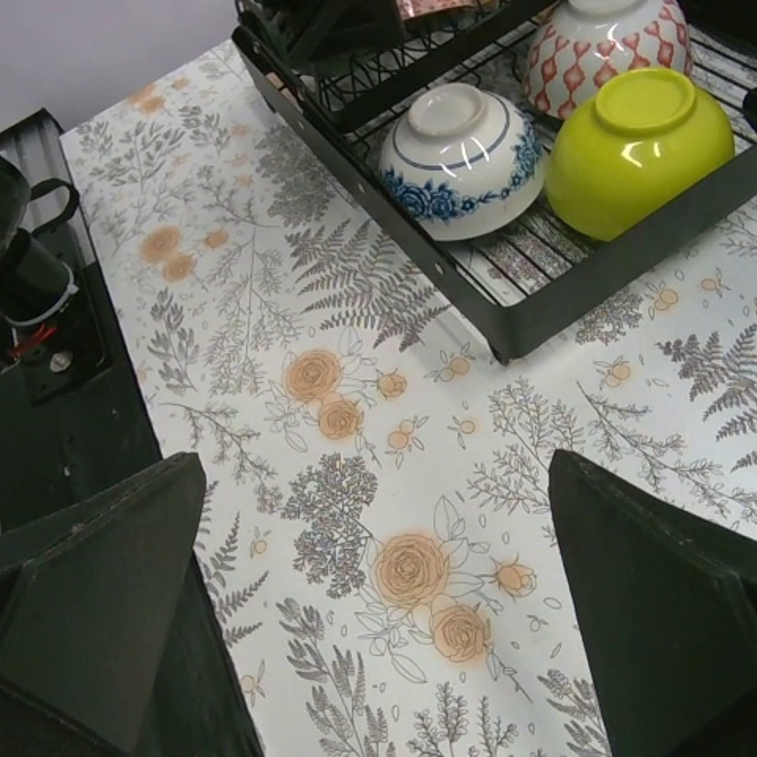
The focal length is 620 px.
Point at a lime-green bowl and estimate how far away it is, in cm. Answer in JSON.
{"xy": [652, 133], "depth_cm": 33.3}
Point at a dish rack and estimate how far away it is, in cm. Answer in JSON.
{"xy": [511, 275], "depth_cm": 41.0}
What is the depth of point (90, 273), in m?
0.53
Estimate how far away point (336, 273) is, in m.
0.45
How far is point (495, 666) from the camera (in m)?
0.30
